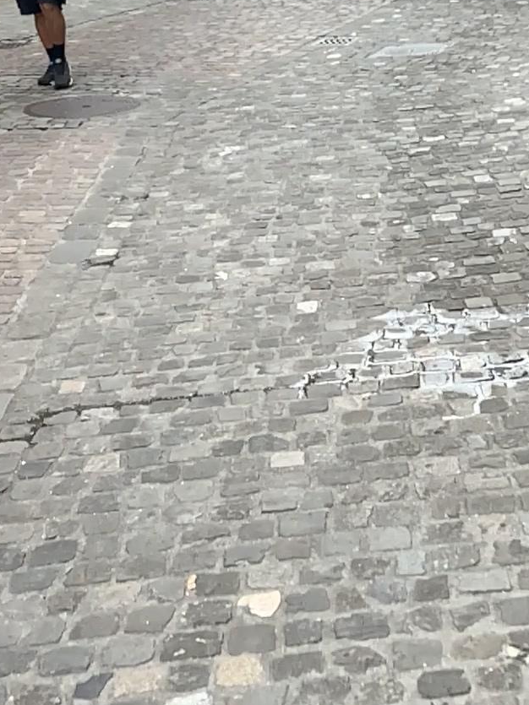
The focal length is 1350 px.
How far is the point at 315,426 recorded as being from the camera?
132 inches

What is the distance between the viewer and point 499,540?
2701 millimetres

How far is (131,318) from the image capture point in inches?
168

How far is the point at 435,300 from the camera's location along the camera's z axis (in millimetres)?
4118

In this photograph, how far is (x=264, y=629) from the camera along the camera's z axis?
2.51m

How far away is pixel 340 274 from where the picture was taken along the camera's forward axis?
4.46 meters

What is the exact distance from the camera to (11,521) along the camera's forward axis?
121 inches
